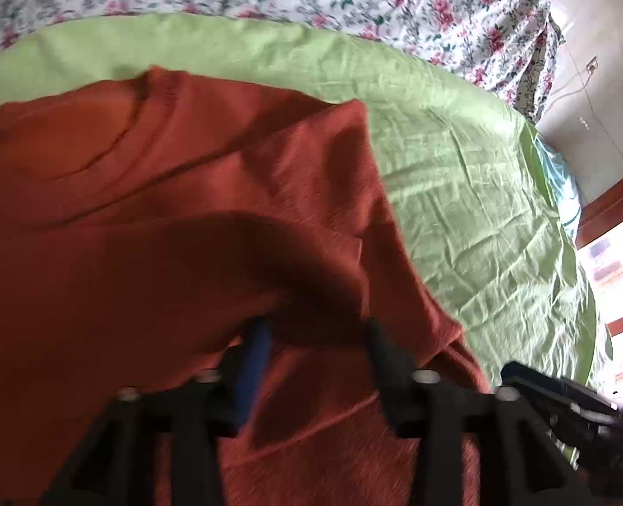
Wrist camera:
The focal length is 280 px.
Question: How much distance separates the camera from the light green sheet at (481, 202)?
Answer: Around 26.7 cm.

Question: Give me the depth of the spot at pixel (333, 435).
Answer: Around 13.4 cm.

Question: i need the depth for the rust-orange knit sweater at (165, 220)
Answer: Around 13.7 cm.

Question: How far does the spot at pixel (133, 54) lie from the point of view of this shot?
Answer: Around 14.2 cm.

Question: Quick check: how far is the light green sheet at (481, 202) from the rust-orange knit sweater at (165, 220)?
Answer: Around 30.3 cm.

Question: how far away is the spot at pixel (554, 216) from the camera in this shot
Answer: Around 39.9 cm.

Question: Not the pixel distance, the real one: how far is the spot at pixel (554, 216) from the spot at pixel (133, 54)?
Answer: Around 68.8 cm.

Question: Which one is more in the foreground, the spot at pixel (445, 58) or the spot at pixel (431, 195)?
Answer: The spot at pixel (431, 195).

